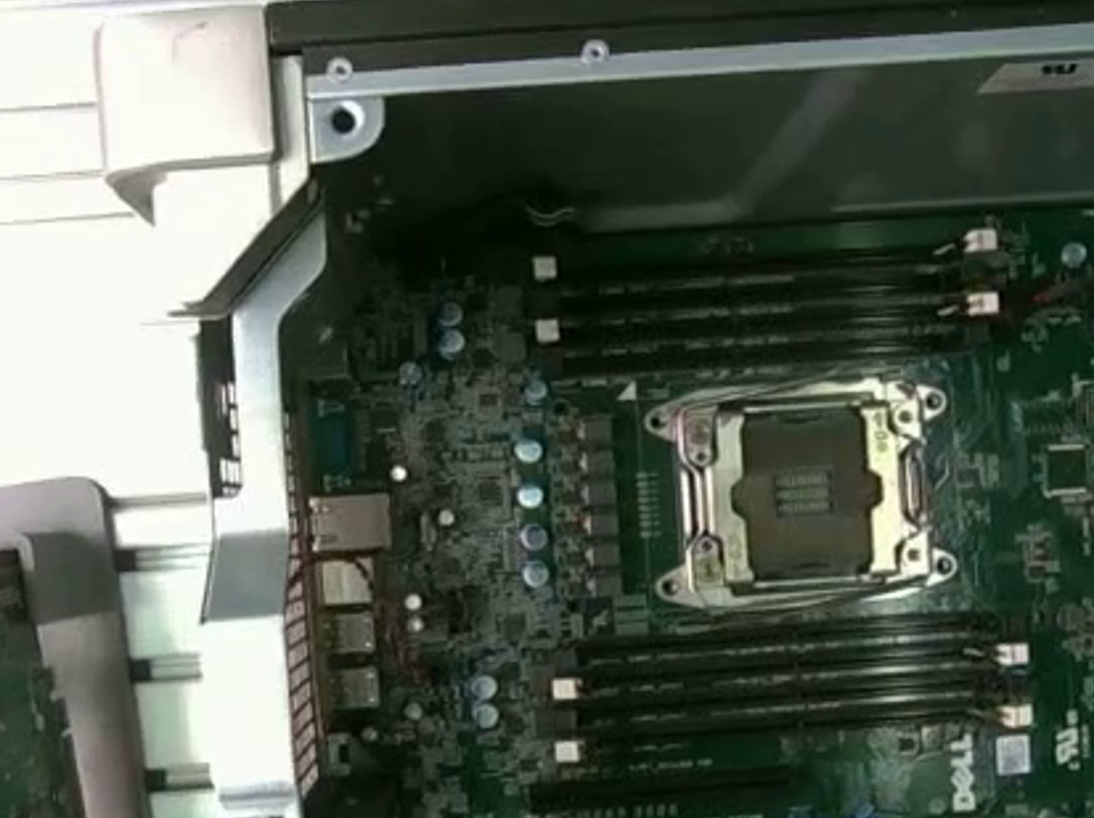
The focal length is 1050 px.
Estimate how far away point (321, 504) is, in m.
0.33
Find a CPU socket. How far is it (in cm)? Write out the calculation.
Position in the image: (803, 491)
Opposite edges: (680, 500), (929, 488)
Apparent size = sqrt((929 - 680)**2 + (500 - 488)**2) = 249 px
Actual size ~ 8.5 cm
Distance = focal length * actual size / apparent size = 1050 * 8.5 / 249 = 35.8 cm
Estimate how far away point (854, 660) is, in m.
0.35
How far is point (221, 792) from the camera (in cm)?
20.4
